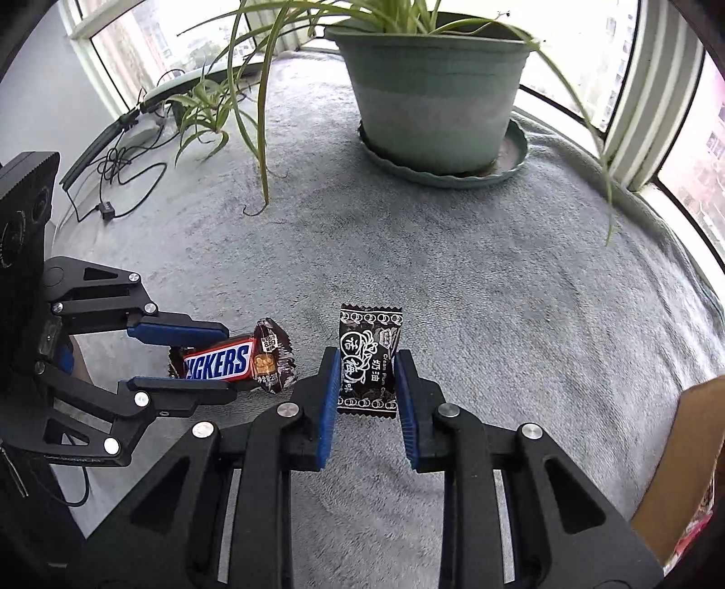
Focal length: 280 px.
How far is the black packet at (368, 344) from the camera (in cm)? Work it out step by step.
Physical size ≈ 4.9 cm
Edges: (365, 414), (371, 307)
Size in the image = √((371 − 365)² + (414 − 307)²) = 107 px
Distance from the camera = focal length × physical size / size in the image = 280 × 4.9 / 107 = 12.8 cm
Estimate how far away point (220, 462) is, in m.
0.060
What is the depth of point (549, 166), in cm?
19.5
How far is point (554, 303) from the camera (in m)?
0.141
